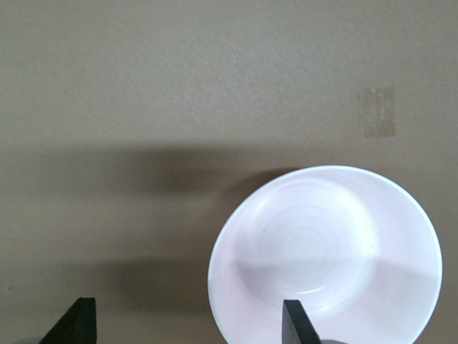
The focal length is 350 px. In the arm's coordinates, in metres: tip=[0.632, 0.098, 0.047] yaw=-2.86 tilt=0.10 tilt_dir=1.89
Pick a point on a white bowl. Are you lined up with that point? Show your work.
White bowl: pixel (332, 238)
Going straight down, the gripper lands at: (195, 259)
Error right in the picture: about 0.087 m
Error up in the picture: about 0.012 m
Picture right, in the arm's axes = (cos(yaw), sin(yaw)) = (cos(-2.86), sin(-2.86)) = (-0.961, -0.278)
Picture up, in the arm's axes = (-sin(yaw), cos(yaw)) = (0.278, -0.961)
Move = error right * picture right + error up * picture up = 0.087 * (-0.961, -0.278) + 0.012 * (0.278, -0.961) = (-0.080, -0.036) m
New position = tip + move = (0.632, 0.098) + (-0.080, -0.036) = (0.552, 0.062) m
Distance to move = sqrt((-0.080)^2 + (-0.036)^2) = 0.088 m
Lined up (within 0.02 m)? 0.088 >= 0.02, so no
